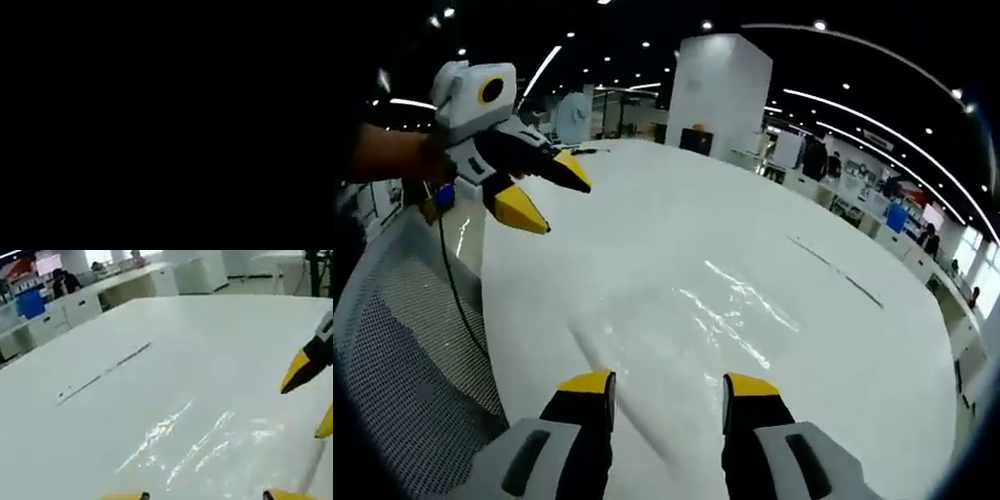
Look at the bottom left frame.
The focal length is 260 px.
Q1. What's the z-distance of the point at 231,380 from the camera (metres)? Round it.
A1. Roughly 0.44m.

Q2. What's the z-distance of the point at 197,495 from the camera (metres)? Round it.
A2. Roughly 0.26m.

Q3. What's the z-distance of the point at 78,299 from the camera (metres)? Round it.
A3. Roughly 2.62m.

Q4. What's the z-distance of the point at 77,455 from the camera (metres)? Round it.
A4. Roughly 0.37m.

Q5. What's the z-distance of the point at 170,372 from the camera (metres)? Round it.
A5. Roughly 0.52m.

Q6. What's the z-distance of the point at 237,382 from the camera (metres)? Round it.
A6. Roughly 0.43m.

